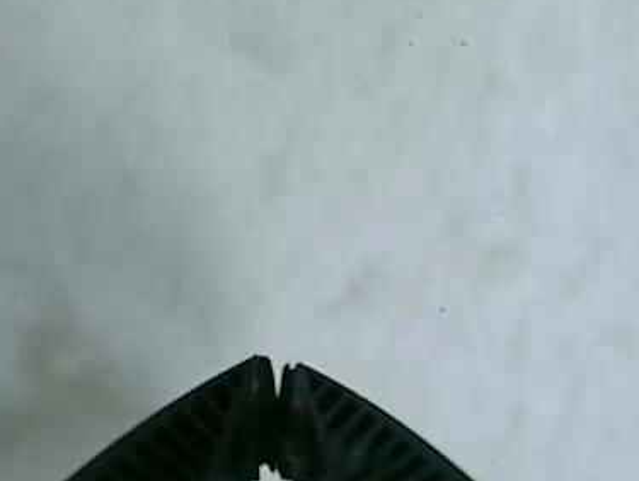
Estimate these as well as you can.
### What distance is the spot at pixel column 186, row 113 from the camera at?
About 18.3 cm.

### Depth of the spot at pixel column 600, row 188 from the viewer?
About 22.8 cm.

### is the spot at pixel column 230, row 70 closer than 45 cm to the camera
Yes.

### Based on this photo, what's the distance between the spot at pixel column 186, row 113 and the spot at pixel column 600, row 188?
About 12.4 cm.

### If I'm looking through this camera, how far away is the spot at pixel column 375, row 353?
About 19.8 cm.

